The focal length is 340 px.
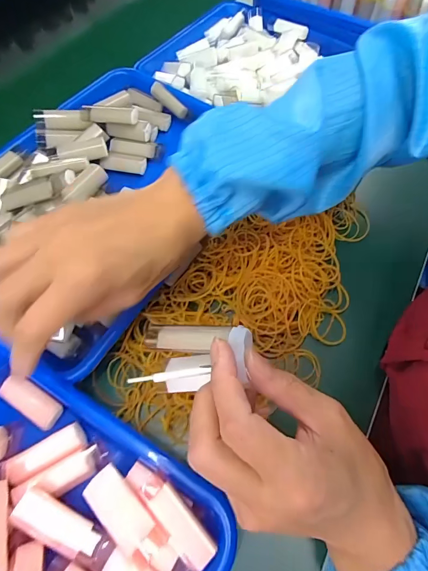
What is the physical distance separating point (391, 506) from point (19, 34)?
2.868 feet

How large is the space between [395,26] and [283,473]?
0.909 ft

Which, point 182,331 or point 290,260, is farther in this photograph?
point 290,260

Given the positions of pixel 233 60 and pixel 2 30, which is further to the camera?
pixel 2 30

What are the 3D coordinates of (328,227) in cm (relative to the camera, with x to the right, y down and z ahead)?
(12.5, -6.6, 34.9)

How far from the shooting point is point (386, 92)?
221 millimetres

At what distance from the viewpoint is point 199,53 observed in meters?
0.420

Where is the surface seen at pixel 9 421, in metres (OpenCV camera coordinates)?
(-0.155, 0.099, 0.291)

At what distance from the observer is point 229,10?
488mm

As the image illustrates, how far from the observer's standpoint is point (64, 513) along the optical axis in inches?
10.05

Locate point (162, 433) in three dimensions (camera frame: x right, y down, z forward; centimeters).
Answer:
(-3.8, 11.3, 29.1)

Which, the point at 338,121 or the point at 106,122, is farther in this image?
the point at 106,122

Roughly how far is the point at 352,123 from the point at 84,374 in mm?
283

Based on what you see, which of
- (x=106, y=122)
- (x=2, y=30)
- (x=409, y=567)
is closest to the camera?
(x=409, y=567)

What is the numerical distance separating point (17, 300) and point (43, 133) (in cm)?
26.2

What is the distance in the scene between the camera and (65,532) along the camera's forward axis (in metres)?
0.252

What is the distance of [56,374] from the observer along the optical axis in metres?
0.287

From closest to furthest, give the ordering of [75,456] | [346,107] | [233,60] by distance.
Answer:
[346,107], [75,456], [233,60]

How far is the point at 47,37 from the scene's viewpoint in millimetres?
659

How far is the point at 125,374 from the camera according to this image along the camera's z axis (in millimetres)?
308

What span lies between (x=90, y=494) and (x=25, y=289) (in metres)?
0.143

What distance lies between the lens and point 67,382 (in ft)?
0.939

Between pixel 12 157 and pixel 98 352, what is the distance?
9.28 inches
